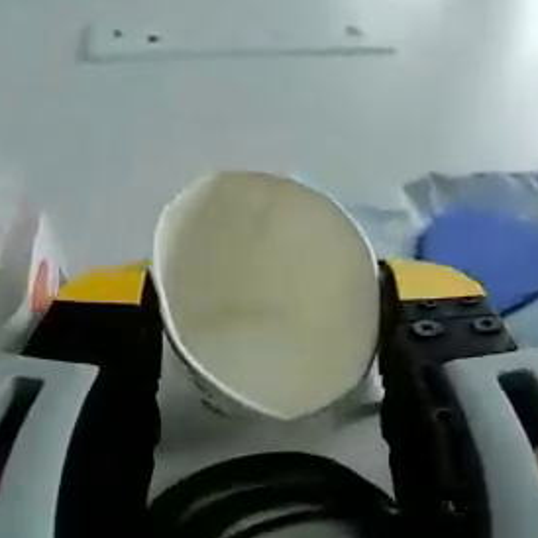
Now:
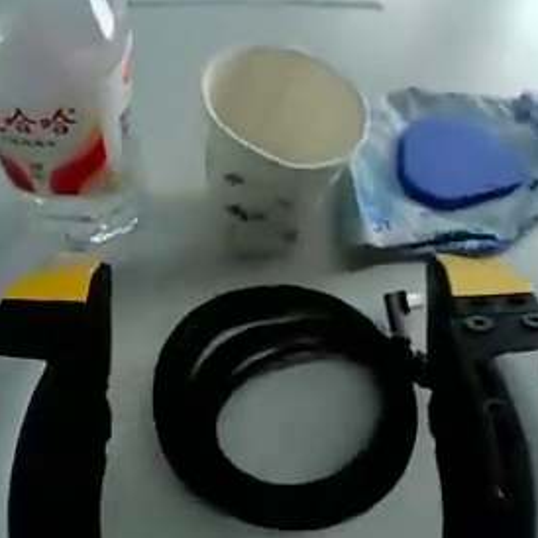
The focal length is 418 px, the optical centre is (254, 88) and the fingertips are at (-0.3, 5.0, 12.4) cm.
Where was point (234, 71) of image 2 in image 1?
[198, 211]
